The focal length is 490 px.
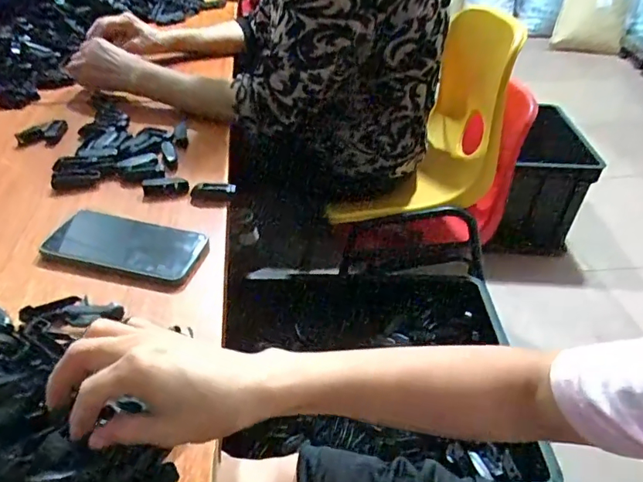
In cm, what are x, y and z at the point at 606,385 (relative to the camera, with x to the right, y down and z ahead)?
(17.0, 8.6, 29.0)

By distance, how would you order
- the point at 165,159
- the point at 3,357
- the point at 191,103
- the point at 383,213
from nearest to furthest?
the point at 3,357 → the point at 165,159 → the point at 191,103 → the point at 383,213

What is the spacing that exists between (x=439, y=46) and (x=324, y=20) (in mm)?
261

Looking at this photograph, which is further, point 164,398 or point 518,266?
point 518,266

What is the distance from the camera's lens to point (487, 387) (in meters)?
0.334

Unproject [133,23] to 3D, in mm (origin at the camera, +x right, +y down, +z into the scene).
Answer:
(-341, -394, 883)

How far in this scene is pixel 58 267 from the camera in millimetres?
501

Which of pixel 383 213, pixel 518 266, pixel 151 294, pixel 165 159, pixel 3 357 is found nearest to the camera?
pixel 3 357

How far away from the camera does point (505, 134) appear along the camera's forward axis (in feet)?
2.962

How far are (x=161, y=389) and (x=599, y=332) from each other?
138.8cm

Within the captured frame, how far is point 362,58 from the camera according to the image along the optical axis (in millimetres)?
771

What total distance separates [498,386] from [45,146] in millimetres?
683

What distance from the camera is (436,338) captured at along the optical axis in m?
0.942

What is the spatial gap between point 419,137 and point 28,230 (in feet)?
2.101

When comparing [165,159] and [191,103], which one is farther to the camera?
[191,103]

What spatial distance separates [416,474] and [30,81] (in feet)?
2.859

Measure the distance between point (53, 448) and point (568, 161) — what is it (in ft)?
4.367

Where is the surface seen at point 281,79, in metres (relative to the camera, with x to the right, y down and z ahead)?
(-0.058, -0.238, 0.715)

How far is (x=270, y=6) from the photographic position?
3.099 ft

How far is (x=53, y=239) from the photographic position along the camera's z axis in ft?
1.693

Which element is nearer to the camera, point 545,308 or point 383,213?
point 383,213

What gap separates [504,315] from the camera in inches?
53.11

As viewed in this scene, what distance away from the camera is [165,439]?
28.2 cm
